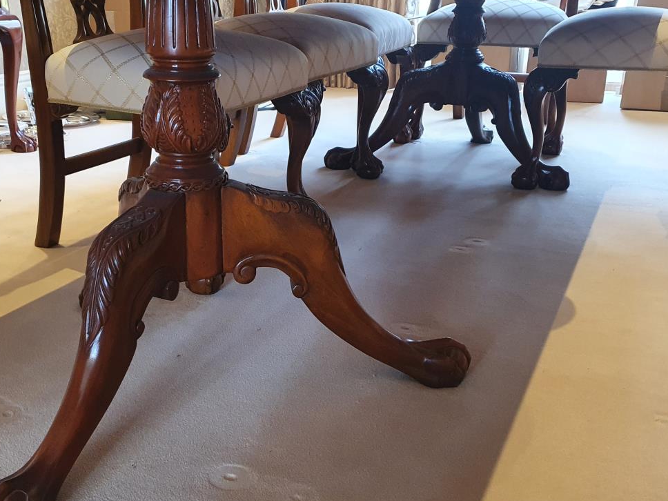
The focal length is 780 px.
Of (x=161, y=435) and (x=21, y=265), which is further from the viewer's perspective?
(x=21, y=265)

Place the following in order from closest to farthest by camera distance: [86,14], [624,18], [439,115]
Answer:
[86,14] < [624,18] < [439,115]

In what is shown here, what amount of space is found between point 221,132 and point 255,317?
50 centimetres

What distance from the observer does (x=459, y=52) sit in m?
2.39

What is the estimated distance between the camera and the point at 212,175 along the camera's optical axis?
106 cm

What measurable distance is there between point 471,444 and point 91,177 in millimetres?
1692

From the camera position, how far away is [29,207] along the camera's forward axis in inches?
82.9

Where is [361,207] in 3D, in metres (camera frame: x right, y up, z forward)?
(0.07, 0.12, 2.14)

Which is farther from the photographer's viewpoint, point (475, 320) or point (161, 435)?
point (475, 320)

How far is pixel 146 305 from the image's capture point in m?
0.97

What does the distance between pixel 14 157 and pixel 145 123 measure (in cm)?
184

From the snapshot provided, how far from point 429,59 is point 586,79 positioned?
1357 mm

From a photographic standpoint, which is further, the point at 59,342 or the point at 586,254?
the point at 586,254

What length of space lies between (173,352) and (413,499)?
1.73 feet

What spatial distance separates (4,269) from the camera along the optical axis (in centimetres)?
165

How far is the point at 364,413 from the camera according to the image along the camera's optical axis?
114 centimetres

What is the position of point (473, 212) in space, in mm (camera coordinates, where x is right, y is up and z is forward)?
(369, 99, 2123)

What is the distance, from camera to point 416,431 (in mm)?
1095

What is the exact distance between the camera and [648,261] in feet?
5.87

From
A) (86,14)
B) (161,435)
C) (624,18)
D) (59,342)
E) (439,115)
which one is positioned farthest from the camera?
(439,115)

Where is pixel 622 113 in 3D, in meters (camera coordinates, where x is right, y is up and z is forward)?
(1.26, 0.60, 3.56)

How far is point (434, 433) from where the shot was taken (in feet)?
3.58

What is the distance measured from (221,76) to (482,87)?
118cm
